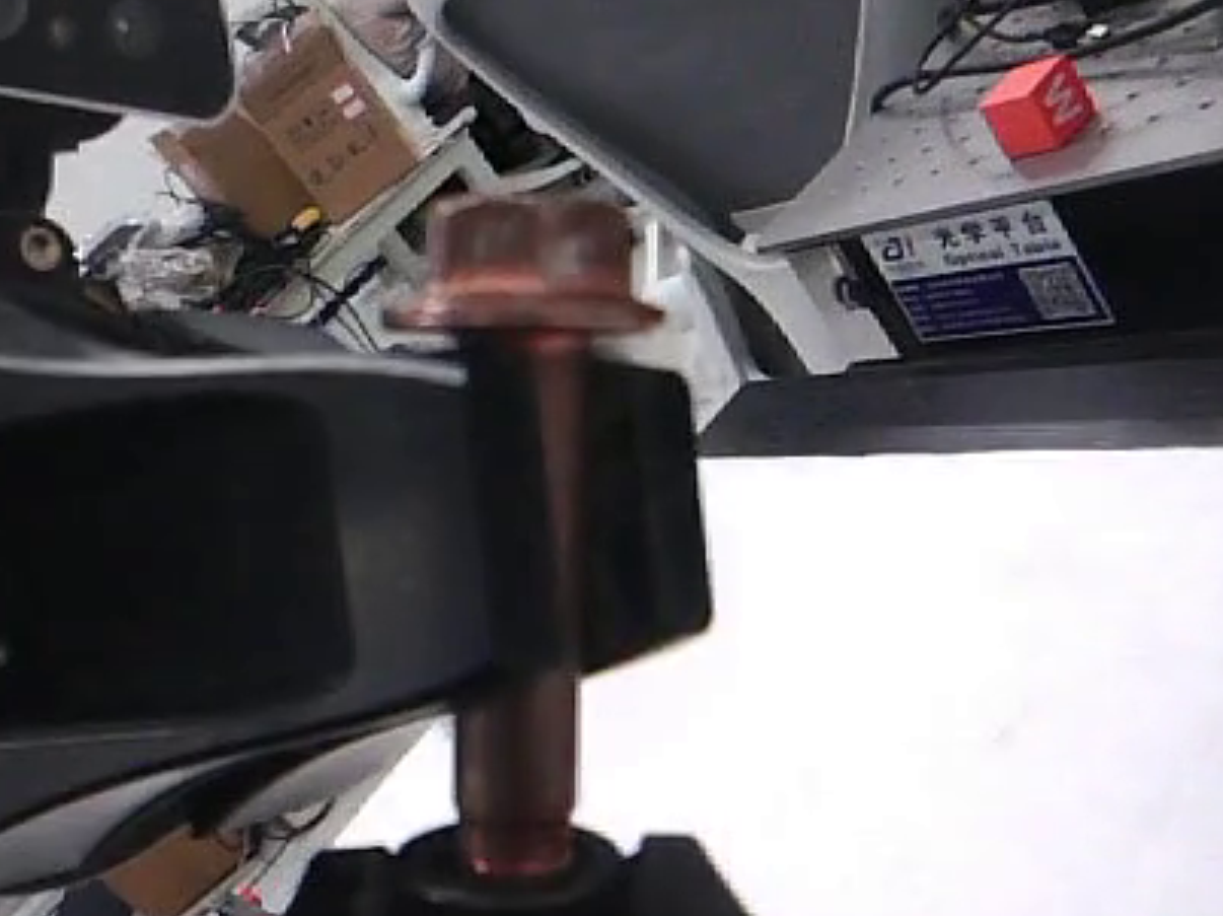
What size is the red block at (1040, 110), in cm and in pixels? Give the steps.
Real span ≈ 4.1 cm
Opposite edges: (1020, 69), (1061, 150)
Span in pixels = √((1061 − 1020)² + (150 − 69)²) = 91 px
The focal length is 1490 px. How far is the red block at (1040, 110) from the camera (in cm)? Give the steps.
Depth = focal length × real span ÷ span in pixels = 1490 × 4.1 ÷ 91 = 67.1 cm
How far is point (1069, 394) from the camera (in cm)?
61.3
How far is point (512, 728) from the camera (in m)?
0.107
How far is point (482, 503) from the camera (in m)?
0.103
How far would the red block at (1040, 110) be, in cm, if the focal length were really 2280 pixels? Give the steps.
Depth = focal length × real span ÷ span in pixels = 2280 × 4.1 ÷ 91 = 102.7 cm
